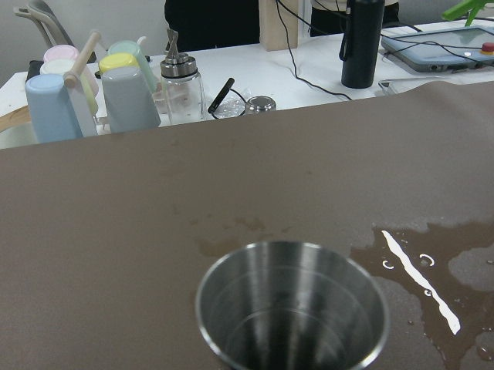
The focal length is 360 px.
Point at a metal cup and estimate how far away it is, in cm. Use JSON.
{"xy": [282, 304], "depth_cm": 20.4}
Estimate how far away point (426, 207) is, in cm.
32.5
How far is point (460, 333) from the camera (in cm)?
23.0
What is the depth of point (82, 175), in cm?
40.0
